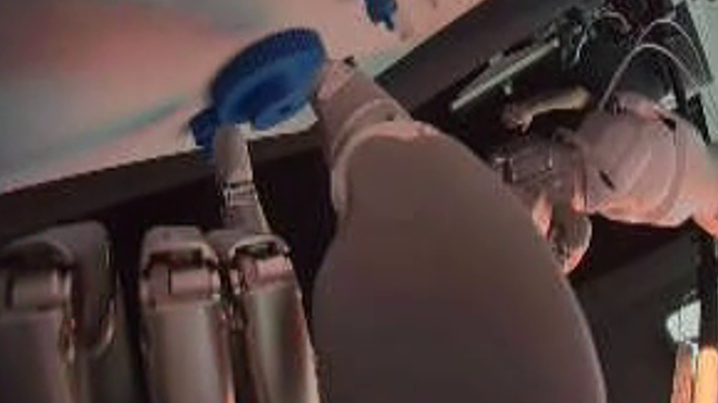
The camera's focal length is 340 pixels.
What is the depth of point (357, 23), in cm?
17.3
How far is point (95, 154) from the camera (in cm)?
14.0
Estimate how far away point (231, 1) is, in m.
0.104
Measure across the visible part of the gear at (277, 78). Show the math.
Actual size ≈ 7.6 cm
Edge pixels: (191, 122), (326, 54)
Apparent size = √((326 − 191)² + (122 − 54)²) = 151 px
